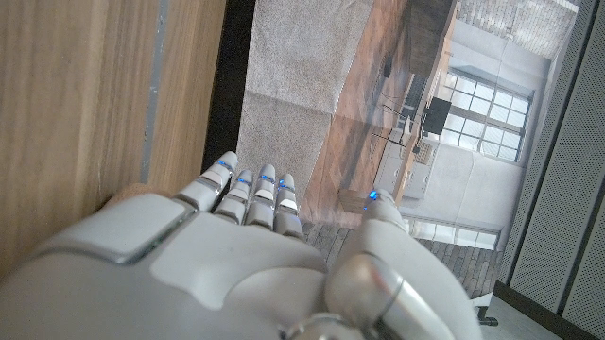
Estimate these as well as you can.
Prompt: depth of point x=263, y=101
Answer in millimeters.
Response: About 428 millimeters from the camera.

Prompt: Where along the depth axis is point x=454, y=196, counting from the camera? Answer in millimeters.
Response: Estimated at 551 millimeters.

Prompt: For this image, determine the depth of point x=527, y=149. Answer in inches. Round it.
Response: Around 22 inches.

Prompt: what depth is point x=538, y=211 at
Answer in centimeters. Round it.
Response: 104 centimeters.

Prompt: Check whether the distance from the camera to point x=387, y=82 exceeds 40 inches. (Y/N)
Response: N.

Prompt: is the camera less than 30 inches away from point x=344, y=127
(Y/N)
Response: Y.

